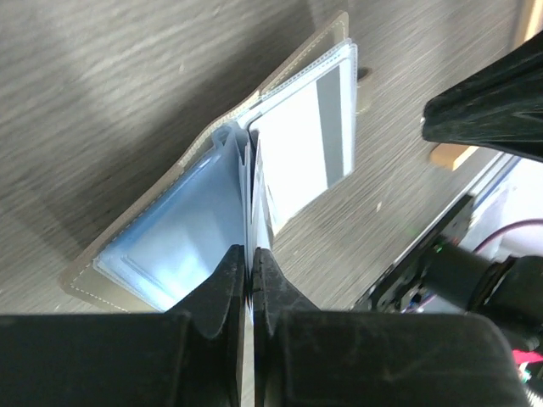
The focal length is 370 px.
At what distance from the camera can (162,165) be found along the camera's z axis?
15.5 centimetres

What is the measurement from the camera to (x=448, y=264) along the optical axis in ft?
1.303

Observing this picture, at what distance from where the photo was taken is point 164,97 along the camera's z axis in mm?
144

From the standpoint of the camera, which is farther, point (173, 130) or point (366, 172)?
point (366, 172)

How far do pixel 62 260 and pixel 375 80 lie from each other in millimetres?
205

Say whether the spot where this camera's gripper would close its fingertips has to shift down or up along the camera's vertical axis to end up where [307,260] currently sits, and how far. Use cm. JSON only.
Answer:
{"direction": "down", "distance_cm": 2.3}

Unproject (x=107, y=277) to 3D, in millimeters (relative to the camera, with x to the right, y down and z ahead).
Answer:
(-66, 30, 144)

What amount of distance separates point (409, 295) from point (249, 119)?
34.0 centimetres

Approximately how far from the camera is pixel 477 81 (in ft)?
0.502

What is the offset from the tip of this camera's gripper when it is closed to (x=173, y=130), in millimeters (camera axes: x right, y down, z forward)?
(-31, -50, 3)

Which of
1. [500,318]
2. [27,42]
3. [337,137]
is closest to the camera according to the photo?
[27,42]

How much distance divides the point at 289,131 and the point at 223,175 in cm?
3.8

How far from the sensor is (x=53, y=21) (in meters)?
0.109

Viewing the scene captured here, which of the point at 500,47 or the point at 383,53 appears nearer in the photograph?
the point at 383,53

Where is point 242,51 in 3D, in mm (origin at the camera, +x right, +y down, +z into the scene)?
(-13, -67, 160)

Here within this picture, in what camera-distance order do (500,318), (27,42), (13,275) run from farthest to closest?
1. (500,318)
2. (13,275)
3. (27,42)

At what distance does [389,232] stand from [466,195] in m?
0.172

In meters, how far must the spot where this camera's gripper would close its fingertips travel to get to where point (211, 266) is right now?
0.033

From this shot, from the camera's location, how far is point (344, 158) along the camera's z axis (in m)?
0.211

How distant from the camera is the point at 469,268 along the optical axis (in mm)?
386

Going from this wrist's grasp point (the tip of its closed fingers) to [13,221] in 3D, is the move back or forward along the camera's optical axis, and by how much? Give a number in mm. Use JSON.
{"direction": "back", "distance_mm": 26}

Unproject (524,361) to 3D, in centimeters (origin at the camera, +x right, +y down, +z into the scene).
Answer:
(22.9, 14.4, 34.0)

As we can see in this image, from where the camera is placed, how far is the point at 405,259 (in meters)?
0.397

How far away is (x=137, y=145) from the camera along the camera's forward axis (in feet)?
0.472

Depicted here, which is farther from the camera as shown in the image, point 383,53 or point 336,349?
point 383,53

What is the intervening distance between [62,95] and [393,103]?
0.706 ft
